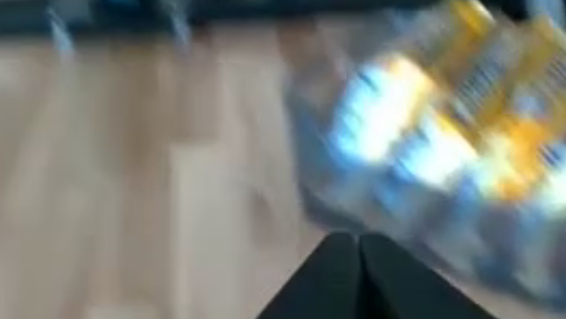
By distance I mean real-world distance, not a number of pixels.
Pixel column 453, row 44 and pixel column 545, row 201 sit about 11 centimetres from each other.
From where the picture was taken, pixel column 158, row 61 is about 60 centimetres away.
Measured from the camera, pixel column 121, row 117 is 52 centimetres away.
From the viewpoint of this photo, pixel column 545, row 201 is 32 centimetres away.
